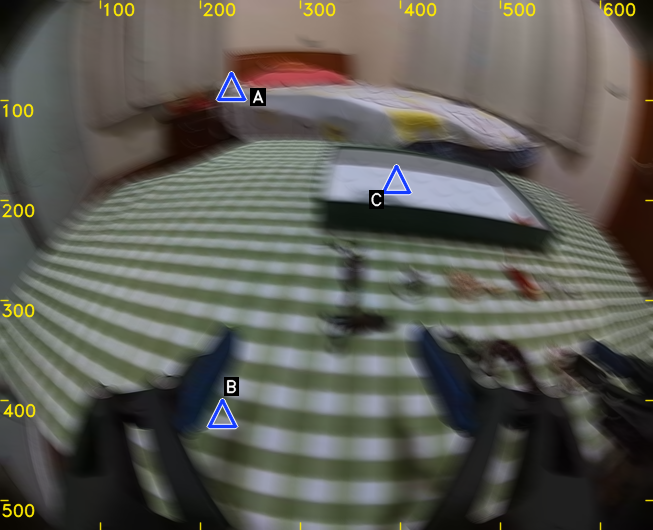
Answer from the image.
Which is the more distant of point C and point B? point C
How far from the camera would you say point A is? 1693 millimetres
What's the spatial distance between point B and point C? 378 millimetres
